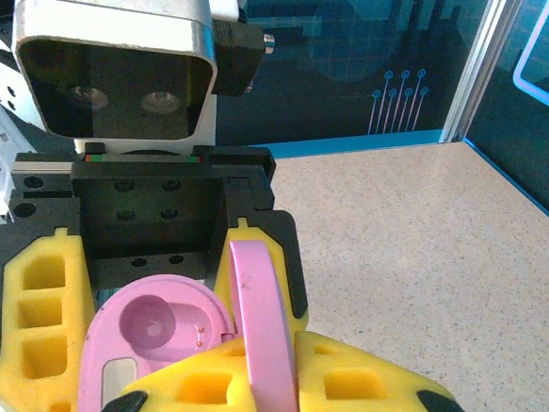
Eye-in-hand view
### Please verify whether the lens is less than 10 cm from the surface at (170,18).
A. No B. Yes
B

